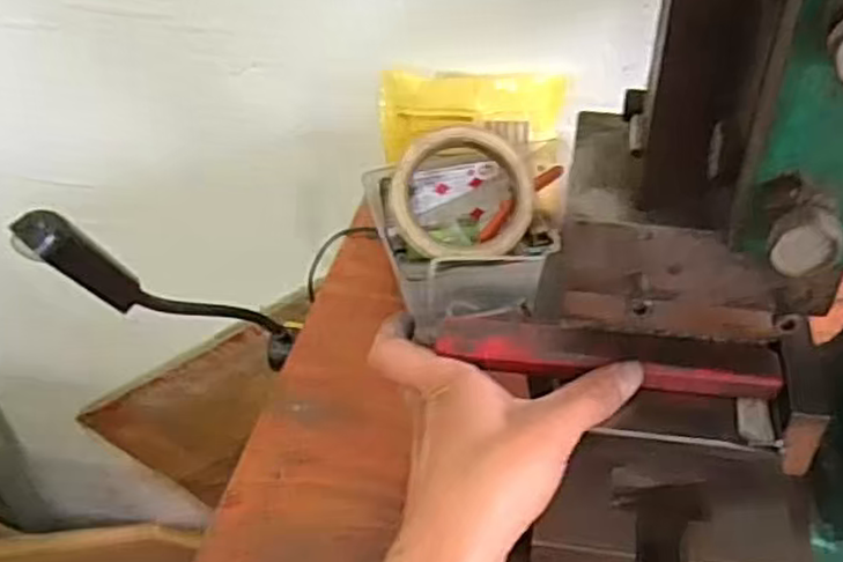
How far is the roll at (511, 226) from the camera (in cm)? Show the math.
Opposite edges: (385, 194), (536, 194)
Real size ≈ 10.7 cm
Apparent size = 536 - 385 = 151 px
Focal length ≈ 820 px
Depth = focal length × real size / apparent size = 820 × 10.7 / 151 = 58.1 cm
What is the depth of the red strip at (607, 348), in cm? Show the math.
Opposite edges: (437, 335), (783, 378)
Real size ≈ 15.6 cm
Apparent size = √((783 - 437)² + (378 - 335)²) = 349 px
Depth = focal length × real size / apparent size = 820 × 15.6 / 349 = 36.7 cm
